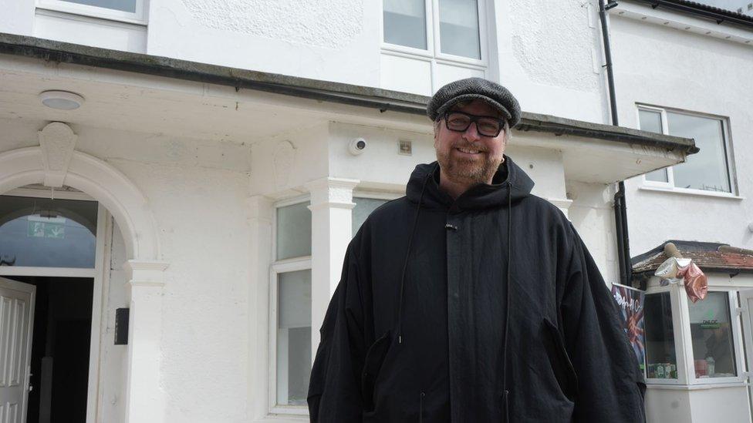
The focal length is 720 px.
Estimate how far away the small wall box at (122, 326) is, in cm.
613.3
